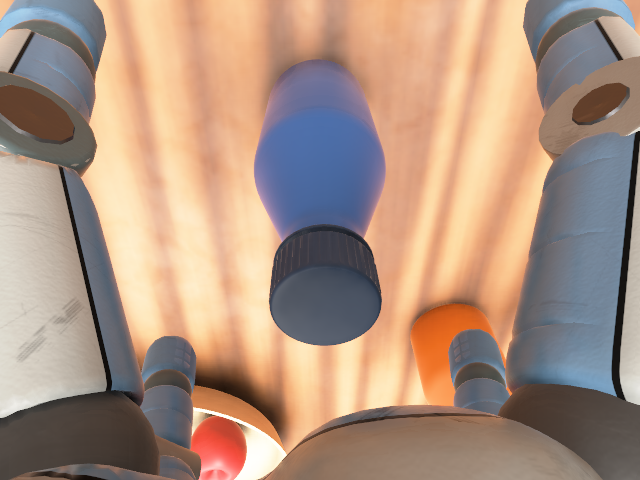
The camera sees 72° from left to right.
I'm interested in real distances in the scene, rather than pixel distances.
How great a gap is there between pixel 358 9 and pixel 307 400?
13.48 inches

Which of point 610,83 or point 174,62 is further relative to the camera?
point 174,62

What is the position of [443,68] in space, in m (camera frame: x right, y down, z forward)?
(0.071, -0.098, 0.250)

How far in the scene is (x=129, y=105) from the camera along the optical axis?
0.848 feet

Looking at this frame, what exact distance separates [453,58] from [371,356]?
254 millimetres

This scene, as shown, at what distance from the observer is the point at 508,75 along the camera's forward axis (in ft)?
0.83

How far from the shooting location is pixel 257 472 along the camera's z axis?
0.46 m

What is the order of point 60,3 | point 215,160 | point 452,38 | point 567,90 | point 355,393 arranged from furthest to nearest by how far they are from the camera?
point 355,393
point 215,160
point 452,38
point 60,3
point 567,90

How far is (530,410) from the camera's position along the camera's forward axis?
51 millimetres

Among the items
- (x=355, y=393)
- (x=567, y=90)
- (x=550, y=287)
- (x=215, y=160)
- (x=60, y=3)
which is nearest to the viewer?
(x=550, y=287)

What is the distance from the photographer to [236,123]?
0.27 meters

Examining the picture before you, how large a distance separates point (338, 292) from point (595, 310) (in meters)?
0.07

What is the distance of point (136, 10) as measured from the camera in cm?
23.0

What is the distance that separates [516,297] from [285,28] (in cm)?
26.7

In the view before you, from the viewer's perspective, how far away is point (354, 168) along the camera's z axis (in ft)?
0.52

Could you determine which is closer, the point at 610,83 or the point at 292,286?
the point at 610,83

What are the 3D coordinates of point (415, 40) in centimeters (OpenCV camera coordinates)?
(5.3, -11.0, 24.1)

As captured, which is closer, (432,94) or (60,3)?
(60,3)

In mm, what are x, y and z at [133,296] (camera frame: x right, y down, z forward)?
(-147, 45, 345)

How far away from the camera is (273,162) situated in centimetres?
16.7

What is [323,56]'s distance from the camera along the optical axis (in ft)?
0.80

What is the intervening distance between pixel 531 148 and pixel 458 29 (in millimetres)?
92

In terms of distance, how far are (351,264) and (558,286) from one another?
6.4 centimetres
